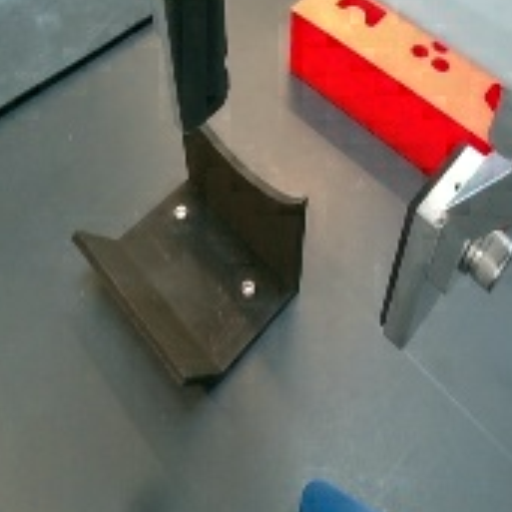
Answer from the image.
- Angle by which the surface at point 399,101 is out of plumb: 0 deg
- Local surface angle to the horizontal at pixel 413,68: 0 deg
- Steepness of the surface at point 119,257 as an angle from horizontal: 49 deg
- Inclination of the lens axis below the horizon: 51 deg
